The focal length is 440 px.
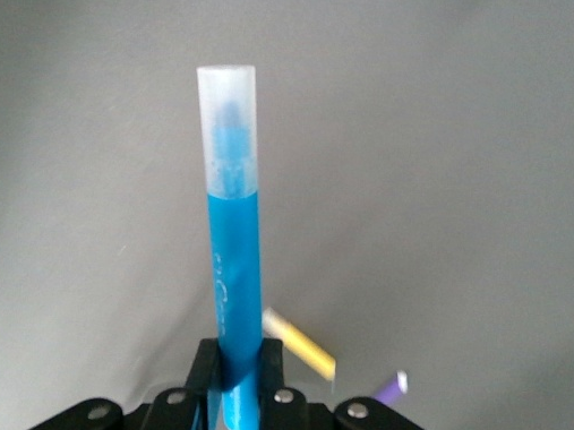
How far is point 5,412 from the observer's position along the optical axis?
65.8 centimetres

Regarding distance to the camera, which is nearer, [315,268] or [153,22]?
[153,22]

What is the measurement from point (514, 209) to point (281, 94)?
269mm

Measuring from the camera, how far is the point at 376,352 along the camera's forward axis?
1.904ft

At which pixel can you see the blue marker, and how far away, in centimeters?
(232, 284), 13.5 centimeters

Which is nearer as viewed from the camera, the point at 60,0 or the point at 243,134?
the point at 243,134

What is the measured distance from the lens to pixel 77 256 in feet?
1.61

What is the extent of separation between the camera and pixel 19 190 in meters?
0.45

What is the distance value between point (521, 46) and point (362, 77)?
0.13 meters

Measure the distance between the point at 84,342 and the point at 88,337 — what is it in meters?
0.01

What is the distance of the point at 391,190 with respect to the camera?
0.45 m

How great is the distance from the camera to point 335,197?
45.3 cm

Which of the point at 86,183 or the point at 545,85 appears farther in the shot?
the point at 86,183

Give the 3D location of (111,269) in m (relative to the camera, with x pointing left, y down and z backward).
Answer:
(0.207, 0.065, -0.503)

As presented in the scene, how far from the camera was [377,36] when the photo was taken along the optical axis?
1.213ft

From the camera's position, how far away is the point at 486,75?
38.8cm

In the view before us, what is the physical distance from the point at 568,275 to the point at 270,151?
369 millimetres

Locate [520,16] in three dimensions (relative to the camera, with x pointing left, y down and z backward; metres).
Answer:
(-0.187, -0.160, -0.363)
